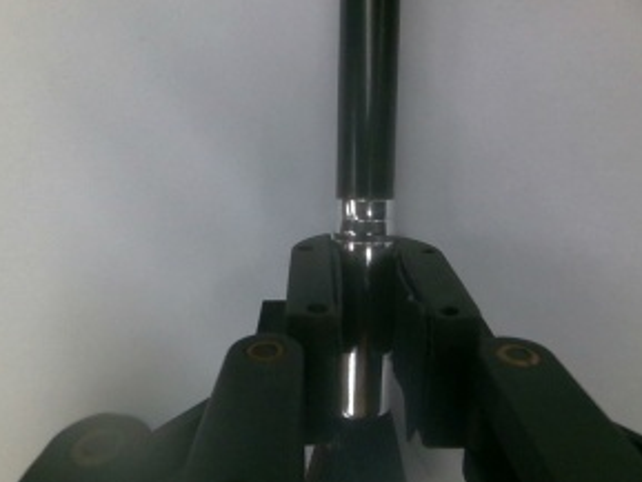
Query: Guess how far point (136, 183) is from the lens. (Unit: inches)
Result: I'd say 5 inches.
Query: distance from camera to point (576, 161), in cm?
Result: It's about 11 centimetres away.
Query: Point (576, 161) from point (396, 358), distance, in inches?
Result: Somewhere around 2 inches.
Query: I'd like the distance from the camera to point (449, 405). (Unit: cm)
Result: I'd say 7 centimetres.
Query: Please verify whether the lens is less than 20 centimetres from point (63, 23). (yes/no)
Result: yes
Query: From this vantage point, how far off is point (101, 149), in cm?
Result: It's roughly 12 centimetres from the lens.
